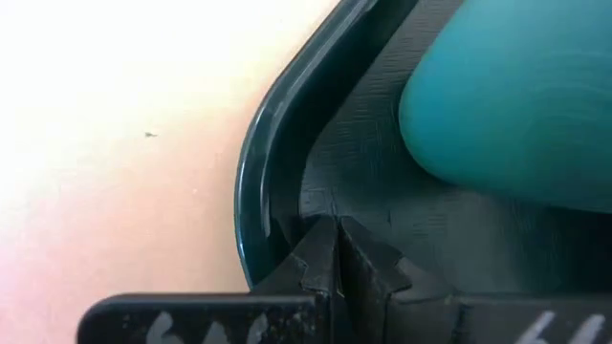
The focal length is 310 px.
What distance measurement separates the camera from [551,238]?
13.5 centimetres

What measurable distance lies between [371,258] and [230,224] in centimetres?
6.3

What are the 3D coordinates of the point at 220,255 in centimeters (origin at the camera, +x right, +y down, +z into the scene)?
(-3.3, 3.0, 11.5)

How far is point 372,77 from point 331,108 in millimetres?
22

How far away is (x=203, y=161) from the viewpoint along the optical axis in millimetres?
118

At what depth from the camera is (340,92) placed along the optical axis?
0.121 meters

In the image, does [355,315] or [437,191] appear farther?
[437,191]

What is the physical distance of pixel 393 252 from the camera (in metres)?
0.075

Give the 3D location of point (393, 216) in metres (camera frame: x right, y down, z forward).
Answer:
(0.034, 0.017, 0.124)

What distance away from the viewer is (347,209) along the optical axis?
0.122 meters

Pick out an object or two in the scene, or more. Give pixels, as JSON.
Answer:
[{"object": "cup", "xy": [516, 96]}]

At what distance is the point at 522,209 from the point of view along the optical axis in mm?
133

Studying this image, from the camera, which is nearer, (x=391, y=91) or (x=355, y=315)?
(x=355, y=315)

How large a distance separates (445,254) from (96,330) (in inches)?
4.80

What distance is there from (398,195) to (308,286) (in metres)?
0.076

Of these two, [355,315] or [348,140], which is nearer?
[355,315]

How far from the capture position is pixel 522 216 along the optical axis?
0.436ft

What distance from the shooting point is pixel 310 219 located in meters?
0.120
